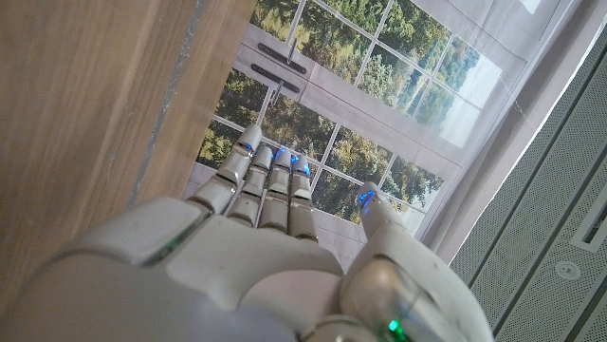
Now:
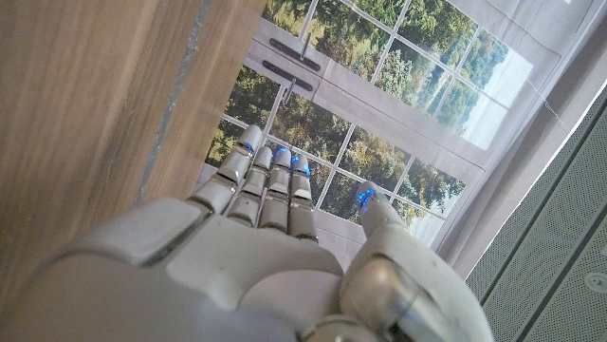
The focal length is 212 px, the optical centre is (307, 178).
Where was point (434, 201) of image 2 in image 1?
[415, 197]
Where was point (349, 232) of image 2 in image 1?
[336, 227]
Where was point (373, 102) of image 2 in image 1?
[356, 103]
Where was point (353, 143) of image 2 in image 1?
[338, 142]
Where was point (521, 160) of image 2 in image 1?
[493, 157]
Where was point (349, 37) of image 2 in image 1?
[333, 42]
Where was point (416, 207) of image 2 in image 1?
[399, 202]
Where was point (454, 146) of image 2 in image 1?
[433, 145]
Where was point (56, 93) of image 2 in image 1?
[72, 99]
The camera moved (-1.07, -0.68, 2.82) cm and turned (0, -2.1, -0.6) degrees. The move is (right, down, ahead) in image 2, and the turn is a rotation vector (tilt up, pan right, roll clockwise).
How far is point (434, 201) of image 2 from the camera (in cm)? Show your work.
In image 1: (415, 197)
Lens distortion: small
Corrected for the turn = (415, 197) rotated by (0, 2.1, 0.6) degrees = (425, 199)
Parallax in x = 425 − 434 = -9 px, too small to triangulate
Depth by eye ≈ 62.7 cm
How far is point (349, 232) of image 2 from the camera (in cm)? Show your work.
In image 1: (336, 227)
Lens distortion: small
Corrected for the turn = (336, 227) rotated by (0, 2.1, 0.6) degrees = (343, 228)
Parallax in x = 343 − 349 = -6 px, too small to triangulate
Depth by eye ≈ 61.1 cm
